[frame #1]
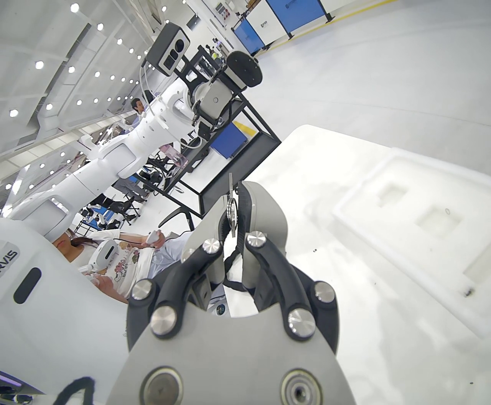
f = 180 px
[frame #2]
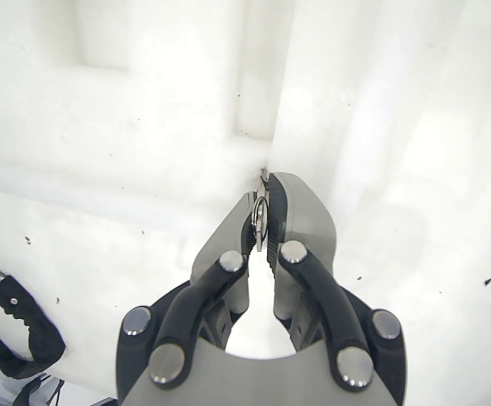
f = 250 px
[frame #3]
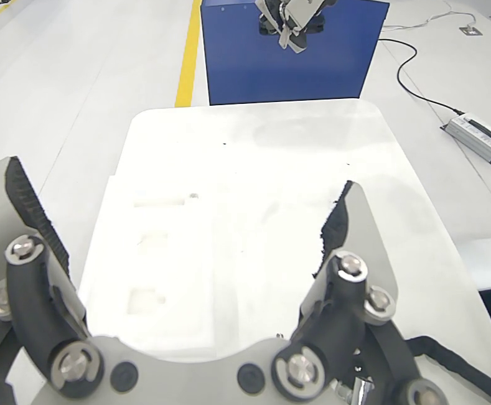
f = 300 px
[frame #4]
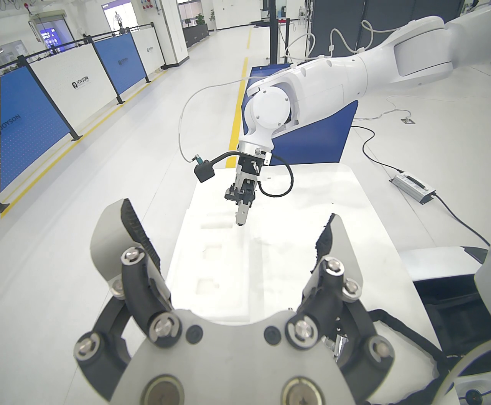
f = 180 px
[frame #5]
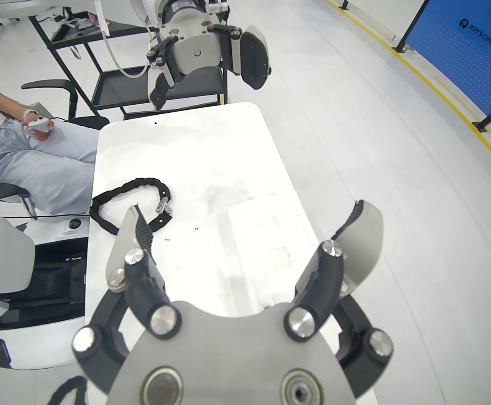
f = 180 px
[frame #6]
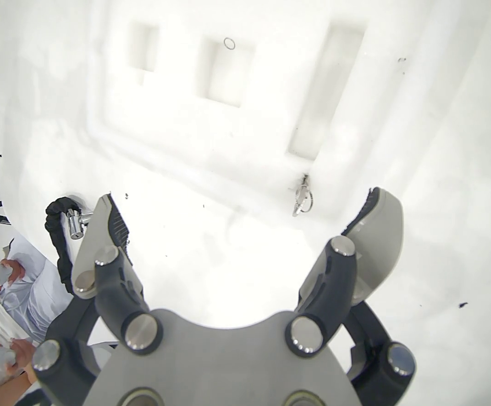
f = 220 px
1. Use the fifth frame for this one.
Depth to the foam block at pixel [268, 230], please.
0.47 m
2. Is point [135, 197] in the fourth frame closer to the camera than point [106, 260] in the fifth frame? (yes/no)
no
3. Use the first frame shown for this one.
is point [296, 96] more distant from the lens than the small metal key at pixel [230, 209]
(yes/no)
yes
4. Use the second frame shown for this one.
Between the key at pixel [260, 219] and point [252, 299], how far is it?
0.13 m
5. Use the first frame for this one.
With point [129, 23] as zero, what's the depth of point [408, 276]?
-4.03 m
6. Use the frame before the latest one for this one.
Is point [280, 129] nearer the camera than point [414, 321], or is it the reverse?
point [414, 321]
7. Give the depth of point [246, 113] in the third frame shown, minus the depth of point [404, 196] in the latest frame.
0.54 m
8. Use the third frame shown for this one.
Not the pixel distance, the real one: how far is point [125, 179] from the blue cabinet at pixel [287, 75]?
0.49 m
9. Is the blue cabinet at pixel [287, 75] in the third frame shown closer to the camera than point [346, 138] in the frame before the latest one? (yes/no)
yes
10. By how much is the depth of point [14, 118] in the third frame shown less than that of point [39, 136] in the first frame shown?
2.64 m
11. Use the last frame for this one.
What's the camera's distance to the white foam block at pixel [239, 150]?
0.19 m
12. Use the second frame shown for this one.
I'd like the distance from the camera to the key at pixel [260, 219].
0.11 m
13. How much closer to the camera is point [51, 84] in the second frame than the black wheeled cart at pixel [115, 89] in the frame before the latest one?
0.89 m
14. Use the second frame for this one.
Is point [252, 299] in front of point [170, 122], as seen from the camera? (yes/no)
no
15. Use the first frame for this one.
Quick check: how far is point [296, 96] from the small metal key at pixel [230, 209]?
2.54 m
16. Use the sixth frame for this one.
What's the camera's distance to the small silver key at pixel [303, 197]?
0.18 m
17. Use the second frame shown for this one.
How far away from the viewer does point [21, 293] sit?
0.29 m
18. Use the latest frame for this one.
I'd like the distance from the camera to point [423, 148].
0.17 m
